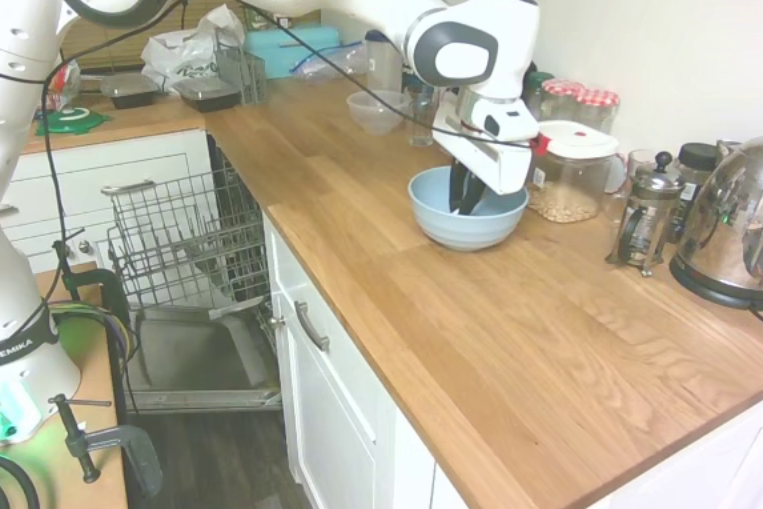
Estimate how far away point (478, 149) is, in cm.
76.3
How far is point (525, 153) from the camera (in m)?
0.712
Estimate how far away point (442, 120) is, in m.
0.838
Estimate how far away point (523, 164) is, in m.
0.717
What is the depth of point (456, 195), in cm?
85.7
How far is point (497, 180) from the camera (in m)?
0.732
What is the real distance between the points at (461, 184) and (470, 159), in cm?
7.3
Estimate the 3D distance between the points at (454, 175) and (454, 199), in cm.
4.3
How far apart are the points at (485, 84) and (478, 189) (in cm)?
17.1
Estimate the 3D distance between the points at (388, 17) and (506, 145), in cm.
24.6
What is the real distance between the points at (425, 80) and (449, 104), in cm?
14.7
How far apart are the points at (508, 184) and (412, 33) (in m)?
0.242
